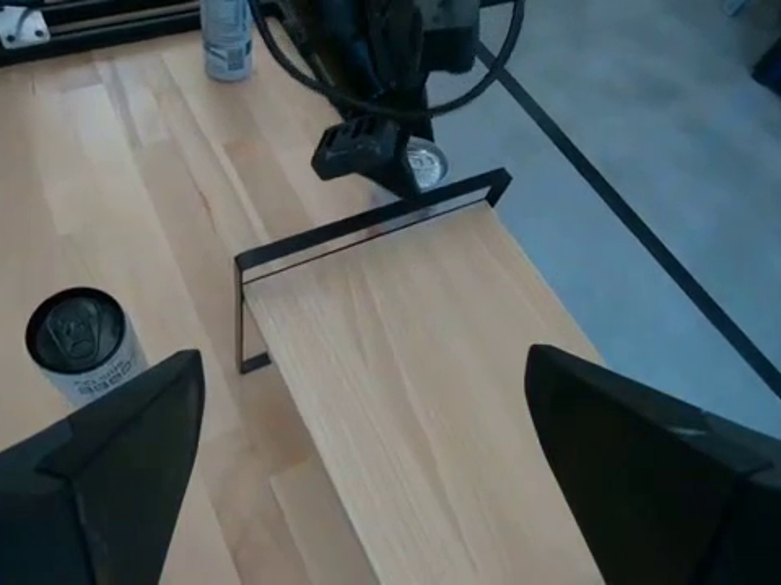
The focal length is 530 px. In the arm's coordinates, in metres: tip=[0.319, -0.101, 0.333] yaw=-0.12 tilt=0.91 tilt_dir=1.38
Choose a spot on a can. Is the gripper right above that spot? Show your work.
Can: at (82, 342)
Where the gripper would land: (280, 546)
Gap right in the picture ≈ -0.122 m
Gap up in the picture ≈ 0.087 m
Picture right, in the arm's axes = (cos(yaw), sin(yaw)) = (cos(-0.12), sin(-0.12)) = (0.993, -0.120)
Picture up, in the arm's axes = (-sin(yaw), cos(yaw)) = (0.120, 0.993)
Move = gap right · picture right + gap up · picture up = -0.122 · (0.993, -0.120) + 0.087 · (0.120, 0.993) = (-0.111, 0.101) m
Goal = tip + move = (0.319, -0.101) + (-0.111, 0.101) = (0.208, 0.000) m
Length of the move = √((-0.111)² + 0.101²) = 0.150 m
Lined up (within 0.02 m)? 0.150 ≥ 0.02, so no
